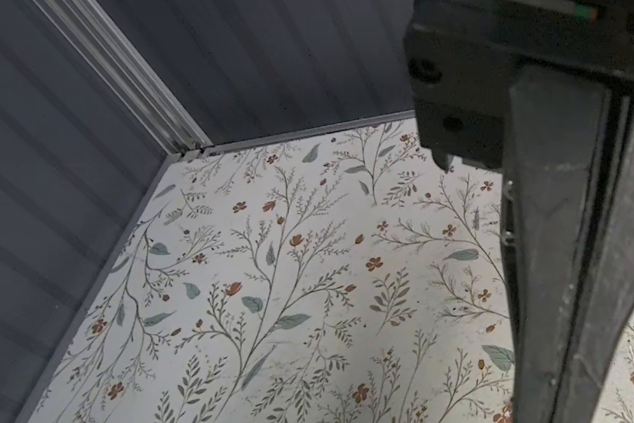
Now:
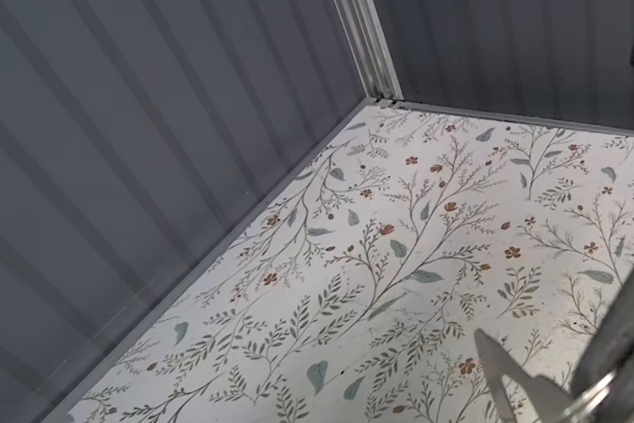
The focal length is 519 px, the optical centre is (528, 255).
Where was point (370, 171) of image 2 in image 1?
[196, 233]
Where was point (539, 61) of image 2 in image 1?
[343, 62]
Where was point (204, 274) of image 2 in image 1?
[32, 416]
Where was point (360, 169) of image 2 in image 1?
[184, 235]
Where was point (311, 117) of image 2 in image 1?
[107, 198]
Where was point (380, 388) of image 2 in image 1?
out of view
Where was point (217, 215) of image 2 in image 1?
[27, 345]
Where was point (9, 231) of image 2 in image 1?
out of view
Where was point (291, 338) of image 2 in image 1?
out of view
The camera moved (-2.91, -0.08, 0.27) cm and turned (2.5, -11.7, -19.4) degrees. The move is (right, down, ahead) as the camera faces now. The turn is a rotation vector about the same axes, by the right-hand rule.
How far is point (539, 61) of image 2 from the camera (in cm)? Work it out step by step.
In image 1: (343, 62)
Lens distortion: small, but non-square pixels can throw off triangulation
Depth by eye: about 70.0 cm
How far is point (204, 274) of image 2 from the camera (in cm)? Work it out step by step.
In image 1: (32, 416)
Lens distortion: small, but non-square pixels can throw off triangulation
Depth by eye: about 56.3 cm
